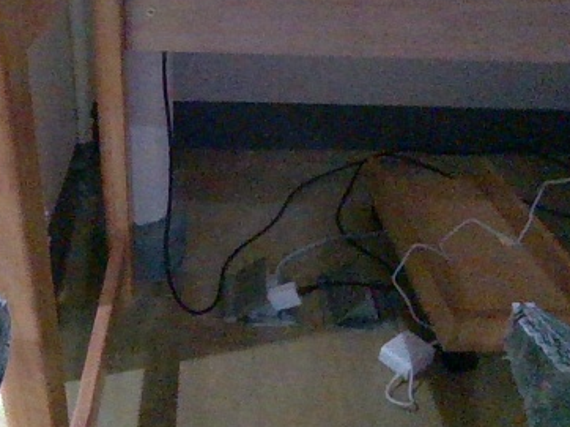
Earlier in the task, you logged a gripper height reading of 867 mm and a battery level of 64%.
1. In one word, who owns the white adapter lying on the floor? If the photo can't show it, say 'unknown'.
Unknown
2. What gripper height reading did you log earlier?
I logged a gripper height reading of 867 mm.
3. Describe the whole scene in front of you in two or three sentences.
I'm looking at the floor beneath a piece of wooden furniture, in dim light. Black and white cables run across the floor, with white plugs or adapters and floor fittings among them. A long wooden object lies on the right, and a dark band runs along the bottom of the pale wall behind.
4. Distance from the white adapter @ 405,360 to the point @ 485,268? Answer in meters. Roughly is fine.
~0.19 meters.
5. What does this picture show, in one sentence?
It shows a dim, grainy view of cables and white adapters on the floor under a wooden desk or table, next to a long wooden object.
